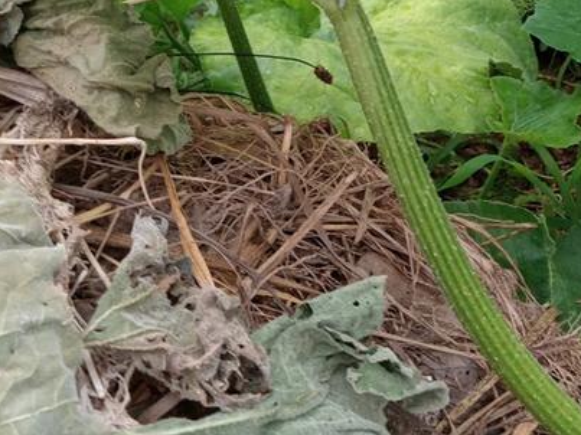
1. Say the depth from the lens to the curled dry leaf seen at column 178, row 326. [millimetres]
~767 mm
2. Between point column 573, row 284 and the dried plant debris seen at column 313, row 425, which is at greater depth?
point column 573, row 284
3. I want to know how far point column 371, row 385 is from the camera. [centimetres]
~78.7 cm
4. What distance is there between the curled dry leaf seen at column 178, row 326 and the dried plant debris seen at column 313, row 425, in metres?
~0.067 m
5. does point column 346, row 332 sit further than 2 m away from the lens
no
